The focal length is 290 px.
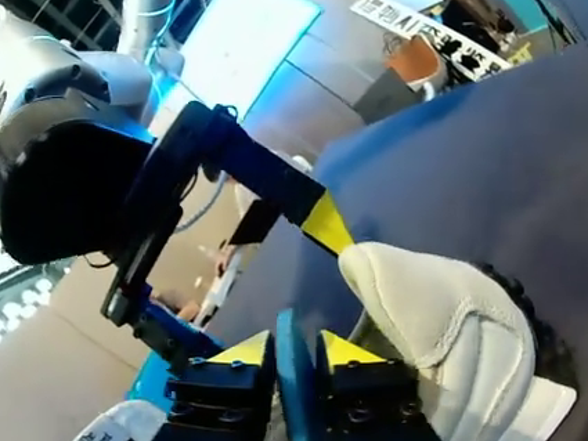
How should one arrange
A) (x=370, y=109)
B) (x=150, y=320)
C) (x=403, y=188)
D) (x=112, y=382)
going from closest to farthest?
(x=150, y=320), (x=403, y=188), (x=370, y=109), (x=112, y=382)

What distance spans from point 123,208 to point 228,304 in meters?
0.768

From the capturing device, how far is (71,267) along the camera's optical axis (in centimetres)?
208.0

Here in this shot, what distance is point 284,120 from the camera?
2.039 m

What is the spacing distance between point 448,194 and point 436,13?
2280 mm

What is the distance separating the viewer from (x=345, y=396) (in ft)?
0.230

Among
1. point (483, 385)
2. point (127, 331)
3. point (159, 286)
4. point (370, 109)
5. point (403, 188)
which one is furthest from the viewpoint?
point (159, 286)

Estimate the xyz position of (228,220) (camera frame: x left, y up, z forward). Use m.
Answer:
(0.518, 0.000, 2.295)

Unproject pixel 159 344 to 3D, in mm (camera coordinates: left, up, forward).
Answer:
(74, -69, 139)

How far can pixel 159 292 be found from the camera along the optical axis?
7.812 ft

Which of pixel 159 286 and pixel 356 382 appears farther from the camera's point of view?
pixel 159 286

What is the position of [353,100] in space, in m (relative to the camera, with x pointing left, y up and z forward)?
(-0.431, 0.875, 1.973)

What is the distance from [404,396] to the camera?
0.231 feet

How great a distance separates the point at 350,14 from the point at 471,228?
2370mm

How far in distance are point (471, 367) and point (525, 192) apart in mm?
166

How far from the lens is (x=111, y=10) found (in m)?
3.406

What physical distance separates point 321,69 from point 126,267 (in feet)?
6.859

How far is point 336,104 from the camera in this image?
1.996 meters

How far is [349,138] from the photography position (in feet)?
2.529

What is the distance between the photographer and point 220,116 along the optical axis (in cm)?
12.6

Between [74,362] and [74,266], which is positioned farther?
[74,266]

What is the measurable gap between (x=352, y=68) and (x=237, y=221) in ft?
4.820

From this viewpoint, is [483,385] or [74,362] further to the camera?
[74,362]
